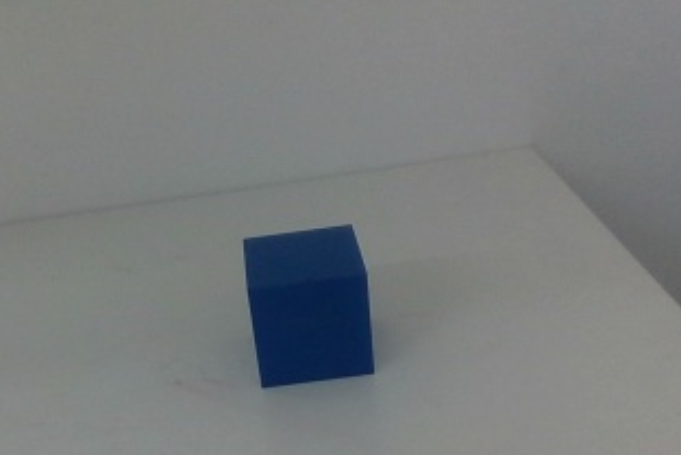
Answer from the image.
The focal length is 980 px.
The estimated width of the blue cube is 4.9 centimeters.
